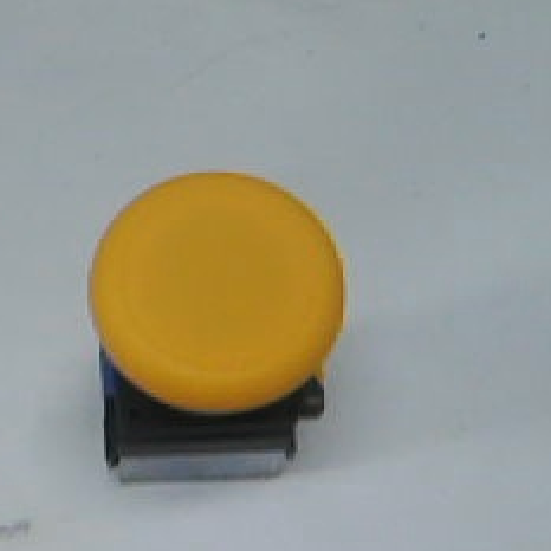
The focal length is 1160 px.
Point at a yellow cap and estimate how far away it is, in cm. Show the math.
Location: (216, 287)
Endpoints: (91, 293), (341, 293)
Apparent size = 341 − 91 = 250 px
True size ≈ 3.7 cm
Distance = focal length × true size / apparent size = 1160 × 3.7 / 250 = 17.2 cm
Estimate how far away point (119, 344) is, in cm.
16.8
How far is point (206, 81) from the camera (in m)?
0.26
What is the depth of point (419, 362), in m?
0.24
